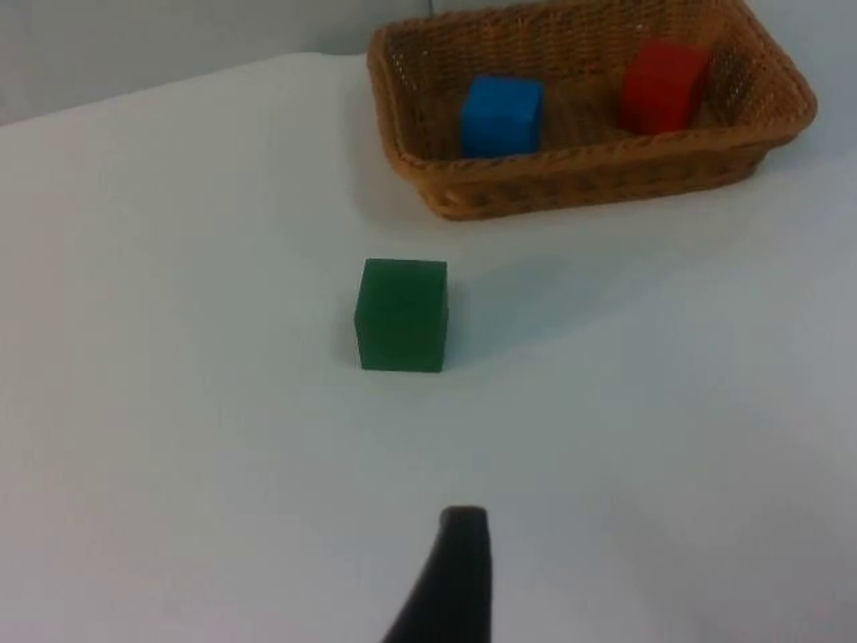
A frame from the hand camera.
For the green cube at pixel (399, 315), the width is 55 mm.
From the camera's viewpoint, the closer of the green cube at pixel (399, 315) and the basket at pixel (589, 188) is the green cube.
